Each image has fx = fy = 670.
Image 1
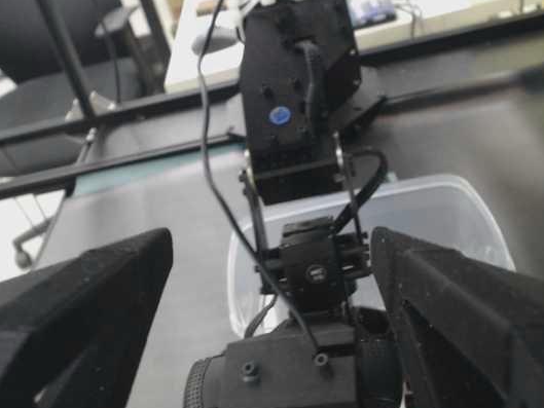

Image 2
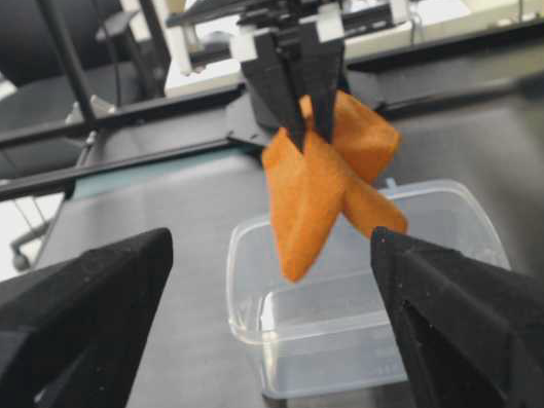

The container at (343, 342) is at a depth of 16.3 inches.
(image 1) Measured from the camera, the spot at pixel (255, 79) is 14.6 inches away.
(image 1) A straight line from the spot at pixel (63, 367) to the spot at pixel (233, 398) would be 6.4 inches long.
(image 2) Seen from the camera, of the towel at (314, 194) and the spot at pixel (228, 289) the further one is the spot at pixel (228, 289).
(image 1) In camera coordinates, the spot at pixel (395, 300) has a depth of 5.4 inches.
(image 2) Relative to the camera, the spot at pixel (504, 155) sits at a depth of 24.6 inches.
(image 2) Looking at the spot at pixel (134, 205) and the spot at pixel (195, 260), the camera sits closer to the spot at pixel (195, 260).
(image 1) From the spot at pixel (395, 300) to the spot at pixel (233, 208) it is 19.3 inches.
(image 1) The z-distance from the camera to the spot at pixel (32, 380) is 3.3 inches.
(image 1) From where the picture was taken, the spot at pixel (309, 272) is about 11.7 inches away.
